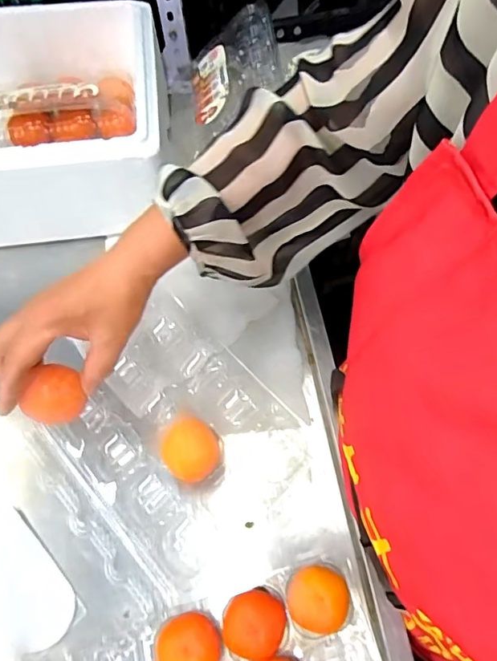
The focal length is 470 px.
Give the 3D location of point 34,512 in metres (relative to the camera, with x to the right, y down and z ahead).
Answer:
(-0.204, 0.176, 0.462)

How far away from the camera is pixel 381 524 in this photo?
0.966 feet

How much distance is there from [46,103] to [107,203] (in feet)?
0.584

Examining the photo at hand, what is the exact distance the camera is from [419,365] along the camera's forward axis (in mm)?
237

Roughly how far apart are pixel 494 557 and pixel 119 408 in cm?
38.3

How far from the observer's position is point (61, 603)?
1.380 feet

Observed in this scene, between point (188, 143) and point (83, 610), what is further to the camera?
point (188, 143)

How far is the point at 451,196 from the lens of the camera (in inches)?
8.98

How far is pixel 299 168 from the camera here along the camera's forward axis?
1.258 feet

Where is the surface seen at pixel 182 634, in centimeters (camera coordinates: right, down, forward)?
(-5.0, 24.0, 36.8)

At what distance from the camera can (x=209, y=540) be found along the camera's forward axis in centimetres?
43.7

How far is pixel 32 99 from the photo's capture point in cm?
63.3

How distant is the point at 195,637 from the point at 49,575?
0.519 feet

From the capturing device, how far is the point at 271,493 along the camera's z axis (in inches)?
18.50

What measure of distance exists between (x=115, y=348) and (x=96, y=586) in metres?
0.221

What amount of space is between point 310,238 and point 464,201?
0.773 feet

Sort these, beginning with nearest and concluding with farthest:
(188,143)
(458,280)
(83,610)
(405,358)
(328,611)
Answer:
(458,280) < (405,358) < (328,611) < (83,610) < (188,143)

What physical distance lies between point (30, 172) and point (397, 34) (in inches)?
16.31

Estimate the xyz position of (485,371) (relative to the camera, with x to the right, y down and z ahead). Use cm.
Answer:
(10.6, 1.8, 20.1)

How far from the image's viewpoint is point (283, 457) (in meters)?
0.490

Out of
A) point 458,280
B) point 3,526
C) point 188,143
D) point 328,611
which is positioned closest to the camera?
point 458,280

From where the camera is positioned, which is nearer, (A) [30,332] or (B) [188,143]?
(A) [30,332]

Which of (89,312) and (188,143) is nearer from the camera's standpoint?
(89,312)
